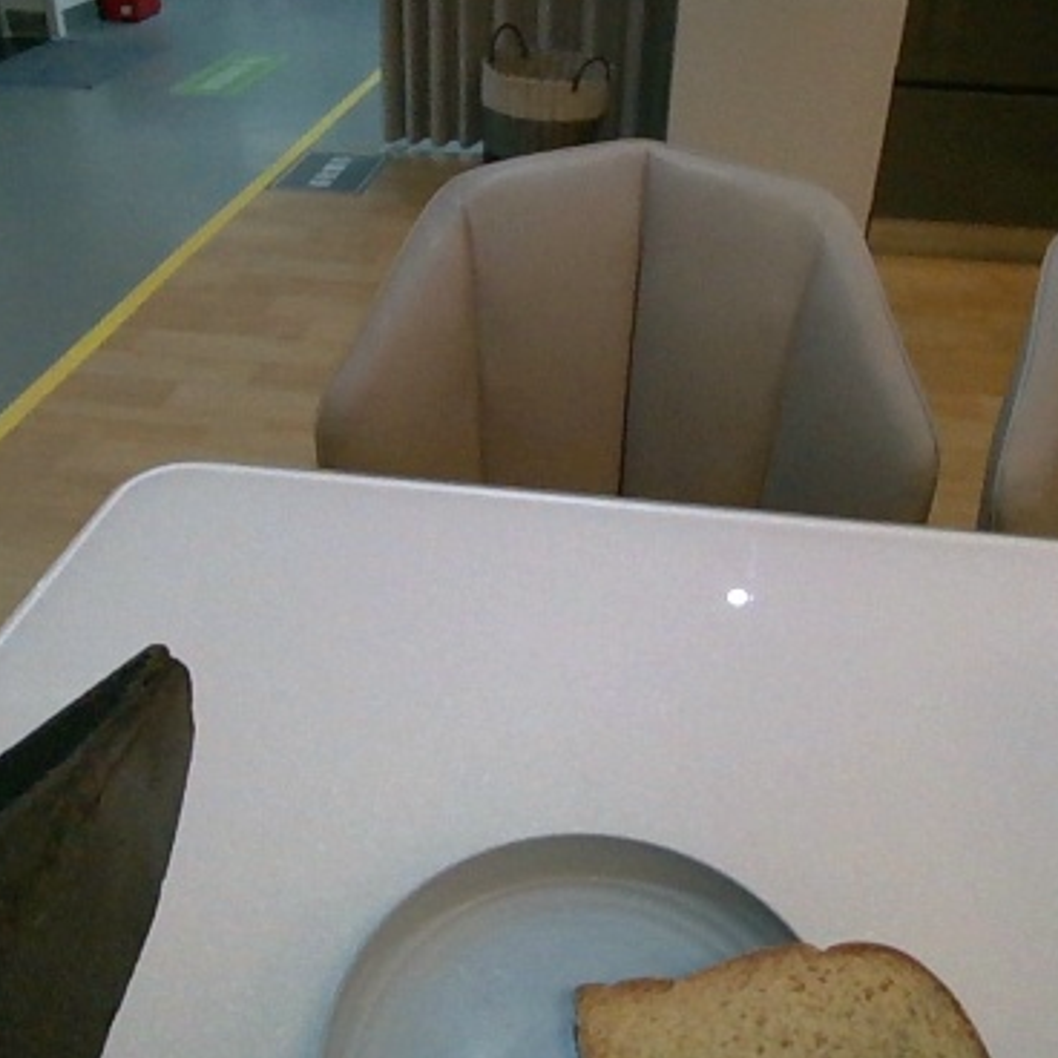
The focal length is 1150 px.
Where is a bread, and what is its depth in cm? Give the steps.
Pixel: (803, 1036)
Endpoints: (579, 1036), (978, 1036)
Size in pixels = 978 − 579 = 399 px
Actual size ≈ 14.3 cm
Depth = focal length × actual size / size in pixels = 1150 × 14.3 / 399 = 41.2 cm
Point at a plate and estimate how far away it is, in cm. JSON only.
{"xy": [452, 1001], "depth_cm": 45.8}
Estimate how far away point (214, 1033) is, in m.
0.450
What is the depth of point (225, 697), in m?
0.631
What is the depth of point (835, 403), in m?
0.895
